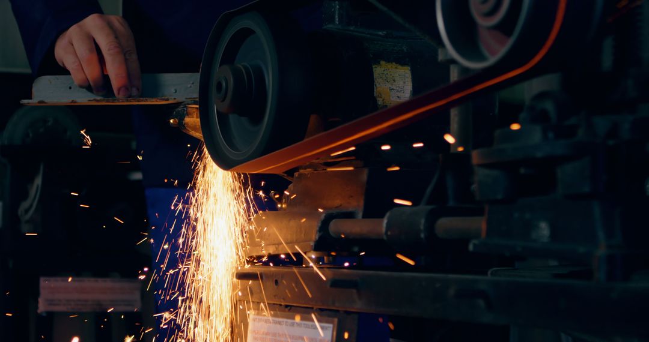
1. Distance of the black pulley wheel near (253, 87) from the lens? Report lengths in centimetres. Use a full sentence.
The camera sees the black pulley wheel near (253, 87) at a depth of 127.4 cm.
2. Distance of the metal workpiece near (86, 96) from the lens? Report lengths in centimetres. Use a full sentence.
The camera sees the metal workpiece near (86, 96) at a depth of 149.7 cm.
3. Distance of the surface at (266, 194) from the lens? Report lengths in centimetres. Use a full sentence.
The camera sees the surface at (266, 194) at a depth of 172.6 cm.
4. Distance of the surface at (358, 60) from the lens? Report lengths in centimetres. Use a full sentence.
The camera sees the surface at (358, 60) at a depth of 126.2 cm.
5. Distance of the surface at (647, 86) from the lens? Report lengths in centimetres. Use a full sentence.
The camera sees the surface at (647, 86) at a depth of 98.9 cm.
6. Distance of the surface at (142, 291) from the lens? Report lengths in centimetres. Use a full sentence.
The camera sees the surface at (142, 291) at a depth of 210.1 cm.
